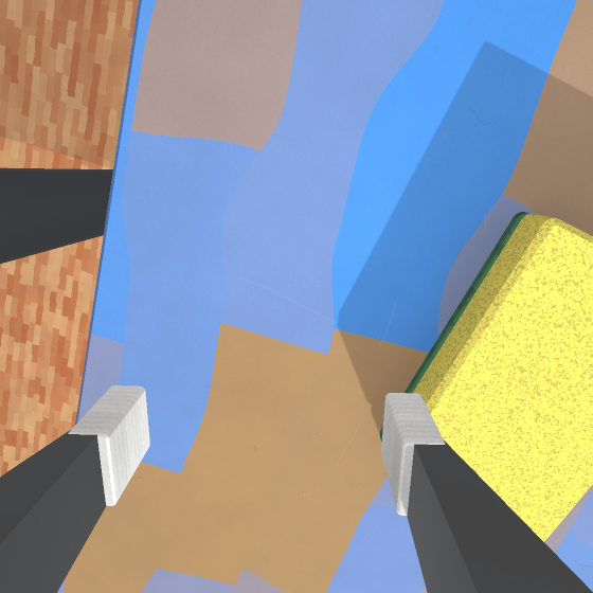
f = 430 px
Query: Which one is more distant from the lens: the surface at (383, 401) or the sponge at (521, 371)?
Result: The surface at (383, 401)
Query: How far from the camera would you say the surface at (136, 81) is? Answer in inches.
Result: 5.9 inches
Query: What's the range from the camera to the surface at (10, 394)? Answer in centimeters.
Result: 102.7 centimeters
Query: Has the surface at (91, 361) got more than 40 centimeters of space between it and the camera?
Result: Nope
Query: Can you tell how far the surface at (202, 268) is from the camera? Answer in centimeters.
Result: 16.7 centimeters
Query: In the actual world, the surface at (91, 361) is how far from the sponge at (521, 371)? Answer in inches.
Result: 6.5 inches
